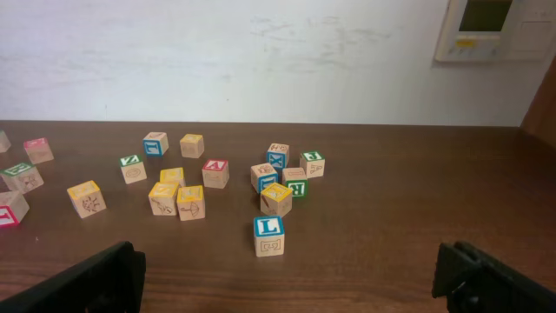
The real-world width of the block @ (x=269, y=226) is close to 31 millimeters.
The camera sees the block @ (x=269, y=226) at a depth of 304 millimeters.
